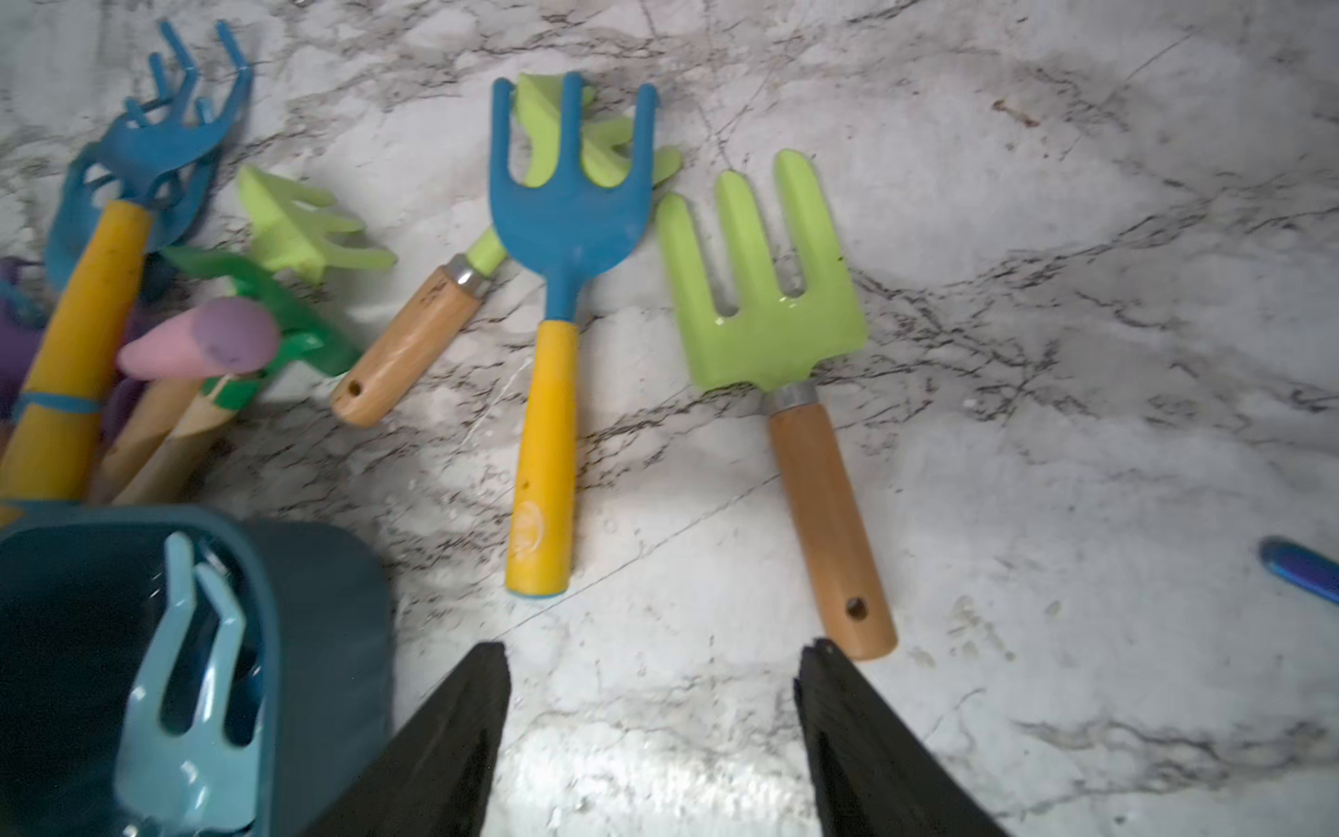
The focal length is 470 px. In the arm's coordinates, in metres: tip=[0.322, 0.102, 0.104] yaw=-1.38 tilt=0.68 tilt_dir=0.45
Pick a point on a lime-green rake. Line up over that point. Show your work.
Lime-green rake: pixel (764, 347)
Going straight down, the gripper lands at: (702, 591)
Gap right in the picture ~ 0.027 m
Gap up in the picture ~ 0.091 m
Picture right, in the arm's axes = (cos(yaw), sin(yaw)) = (cos(-1.38), sin(-1.38)) = (0.190, -0.982)
Picture up, in the arm's axes = (-sin(yaw), cos(yaw)) = (0.982, 0.190)
Move = gap right * picture right + gap up * picture up = 0.027 * (0.190, -0.982) + 0.091 * (0.982, 0.190) = (0.094, -0.009) m
Target = tip + move = (0.322, 0.102) + (0.094, -0.009) = (0.416, 0.093) m
Distance to move = sqrt(0.094**2 + (-0.009)**2) = 0.094 m
Lined up before the move (within 0.02 m)? 0.094 >= 0.02, so no
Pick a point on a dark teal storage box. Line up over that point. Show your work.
Dark teal storage box: pixel (95, 620)
Going straight down, the gripper lands at: (702, 591)
Gap right in the picture ~ -0.282 m
Gap up in the picture ~ -0.021 m
Picture right, in the arm's axes = (cos(yaw), sin(yaw)) = (cos(-1.38), sin(-1.38)) = (0.190, -0.982)
Picture up, in the arm's axes = (-sin(yaw), cos(yaw)) = (0.982, 0.190)
Move = gap right * picture right + gap up * picture up = -0.282 * (0.190, -0.982) + (-0.021) * (0.982, 0.190) = (-0.074, 0.273) m
Target = tip + move = (0.322, 0.102) + (-0.074, 0.273) = (0.248, 0.375) m
Distance to move = sqrt((-0.074)**2 + 0.273**2) = 0.283 m
Lined up before the move (within 0.02 m)? 0.283 >= 0.02, so no
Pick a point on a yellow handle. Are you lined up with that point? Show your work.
Yellow handle: pixel (546, 472)
Going straight down, the gripper lands at: (702, 591)
Gap right in the picture ~ -0.058 m
Gap up in the picture ~ 0.043 m
Picture right, in the arm's axes = (cos(yaw), sin(yaw)) = (cos(-1.38), sin(-1.38)) = (0.190, -0.982)
Picture up, in the arm's axes = (-sin(yaw), cos(yaw)) = (0.982, 0.190)
Move = gap right * picture right + gap up * picture up = -0.058 * (0.190, -0.982) + 0.043 * (0.982, 0.190) = (0.031, 0.065) m
Target = tip + move = (0.322, 0.102) + (0.031, 0.065) = (0.353, 0.167) m
Distance to move = sqrt(0.031**2 + 0.065**2) = 0.072 m
Lined up (within 0.02 m)? 0.072 >= 0.02, so no
